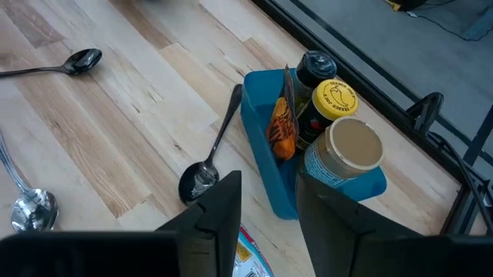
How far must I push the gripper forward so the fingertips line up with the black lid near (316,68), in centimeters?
20.4 centimeters forward.

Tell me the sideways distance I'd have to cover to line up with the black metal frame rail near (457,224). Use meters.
0.280 meters right or so.

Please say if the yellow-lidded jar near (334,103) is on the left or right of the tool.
right

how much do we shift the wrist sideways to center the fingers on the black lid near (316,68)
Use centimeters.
6.9 centimeters right.

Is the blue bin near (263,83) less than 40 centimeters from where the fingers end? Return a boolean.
true

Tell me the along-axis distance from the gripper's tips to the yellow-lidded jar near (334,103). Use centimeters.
I'd say 16.5 centimeters.

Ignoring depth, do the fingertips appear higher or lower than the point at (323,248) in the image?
The fingertips are higher in the image.

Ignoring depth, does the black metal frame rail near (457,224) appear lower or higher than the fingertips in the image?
In the image, the black metal frame rail near (457,224) appears lower than the fingertips.

